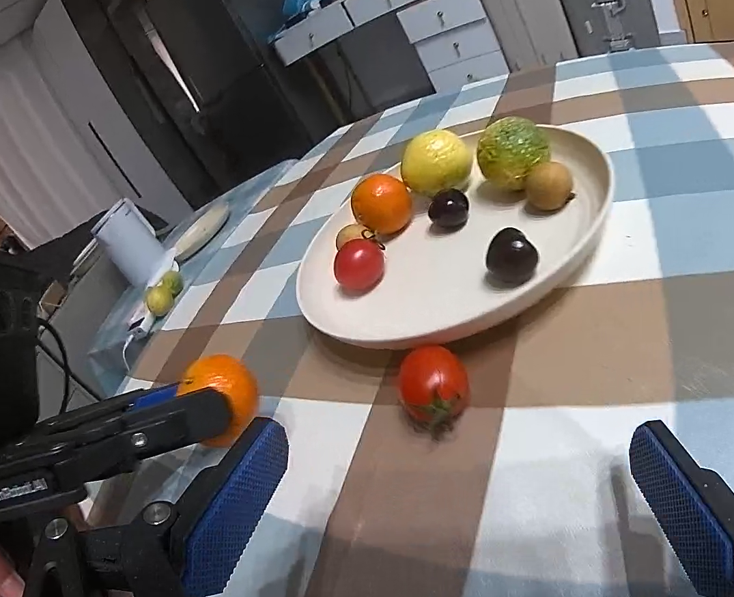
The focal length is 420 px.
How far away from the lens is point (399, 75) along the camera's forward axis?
216.8 centimetres

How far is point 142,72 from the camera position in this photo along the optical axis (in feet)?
7.294

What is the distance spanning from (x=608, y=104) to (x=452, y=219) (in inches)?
7.79

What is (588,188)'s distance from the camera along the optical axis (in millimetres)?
206

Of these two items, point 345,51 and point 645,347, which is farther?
point 345,51

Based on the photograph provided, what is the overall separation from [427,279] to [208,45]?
2.325 metres

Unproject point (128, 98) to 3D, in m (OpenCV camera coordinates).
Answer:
(-1.801, -1.399, 2.412)

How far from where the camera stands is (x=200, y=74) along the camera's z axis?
2038 millimetres

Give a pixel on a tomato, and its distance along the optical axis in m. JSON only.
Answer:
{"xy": [432, 386], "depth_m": 0.150}

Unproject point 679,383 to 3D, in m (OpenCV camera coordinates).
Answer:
(0.110, 0.031, 0.117)

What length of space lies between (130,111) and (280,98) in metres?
1.449

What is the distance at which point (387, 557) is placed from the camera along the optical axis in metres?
0.134

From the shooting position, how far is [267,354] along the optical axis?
0.275m

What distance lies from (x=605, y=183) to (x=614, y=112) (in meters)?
0.150

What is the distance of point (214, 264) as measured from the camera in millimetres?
481

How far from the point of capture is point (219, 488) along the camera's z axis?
8.4 centimetres

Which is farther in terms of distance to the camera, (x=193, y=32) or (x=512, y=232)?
(x=193, y=32)

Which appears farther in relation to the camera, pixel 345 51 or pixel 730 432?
pixel 345 51
